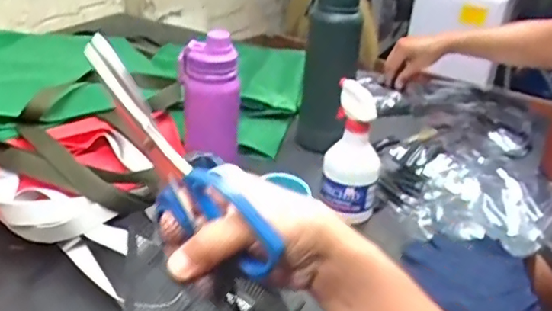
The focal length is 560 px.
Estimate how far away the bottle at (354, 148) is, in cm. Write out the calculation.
Edge pixels: (365, 87), (342, 216)
True size parallel to the image plane ≈ 18.0 cm
Size in pixels = √((365 − 342)² + (216 − 87)²) = 131 px
Distance from the camera = focal length × true size ÷ size in pixels = 560 × 18.0 ÷ 131 = 76.9 cm
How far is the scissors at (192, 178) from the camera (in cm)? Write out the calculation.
Edge pixels: (84, 50), (276, 265)
True size parallel to the image plane ≈ 17.9 cm
Size in pixels = √((276 − 84)² + (265 − 50)²) = 288 px
Distance from the camera = focal length × true size ÷ size in pixels = 560 × 17.9 ÷ 288 = 34.8 cm
